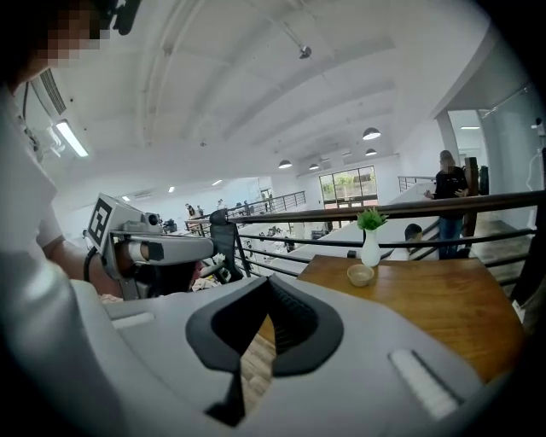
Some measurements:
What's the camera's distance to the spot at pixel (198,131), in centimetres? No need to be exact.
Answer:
336cm.
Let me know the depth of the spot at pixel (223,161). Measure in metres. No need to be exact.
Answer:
4.69m.
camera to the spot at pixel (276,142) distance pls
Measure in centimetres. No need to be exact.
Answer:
545cm.
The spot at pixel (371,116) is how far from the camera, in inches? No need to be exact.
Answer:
137in.
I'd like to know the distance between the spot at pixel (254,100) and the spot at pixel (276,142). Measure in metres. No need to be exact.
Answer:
2.78m.
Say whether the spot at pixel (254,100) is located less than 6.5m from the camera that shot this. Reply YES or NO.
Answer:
YES.
